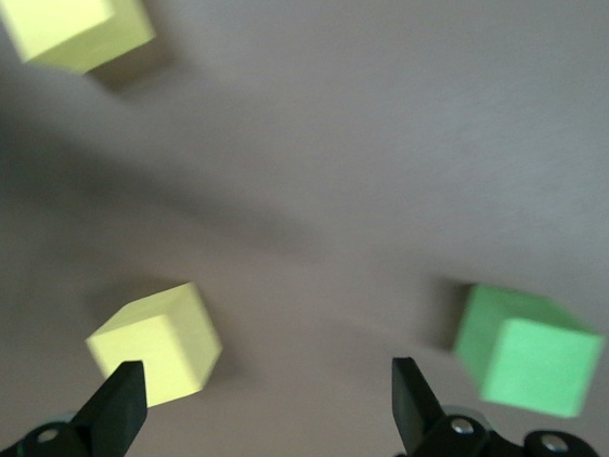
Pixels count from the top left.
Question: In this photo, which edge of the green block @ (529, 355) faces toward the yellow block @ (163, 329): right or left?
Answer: left

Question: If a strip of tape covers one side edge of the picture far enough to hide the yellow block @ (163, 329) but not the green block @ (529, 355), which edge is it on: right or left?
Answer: left

